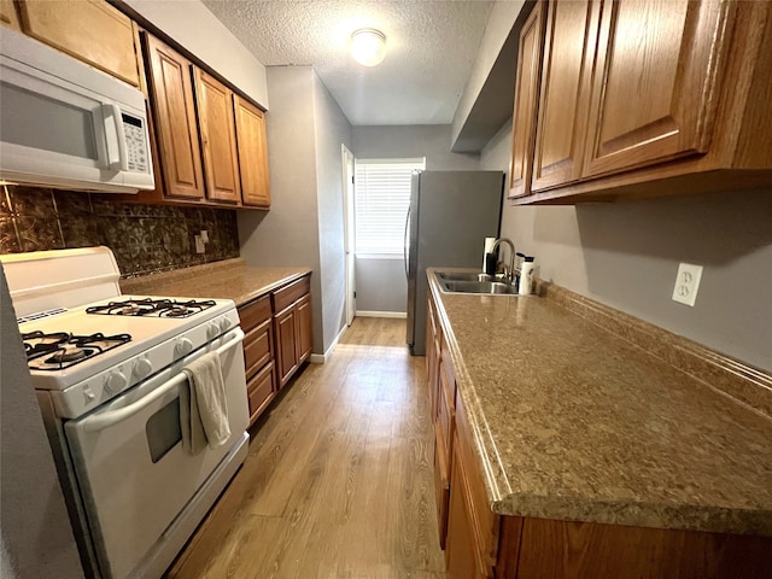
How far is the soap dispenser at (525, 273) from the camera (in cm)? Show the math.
Edge pixels: (528, 256), (524, 295)
Actual span ≈ 22.2 cm
Span in pixels = √((528 − 524)² + (295 − 256)²) = 39 px
Focal length ≈ 310 px
Distance = focal length × actual span ÷ span in pixels = 310 × 22.2 ÷ 39 = 176.5 cm
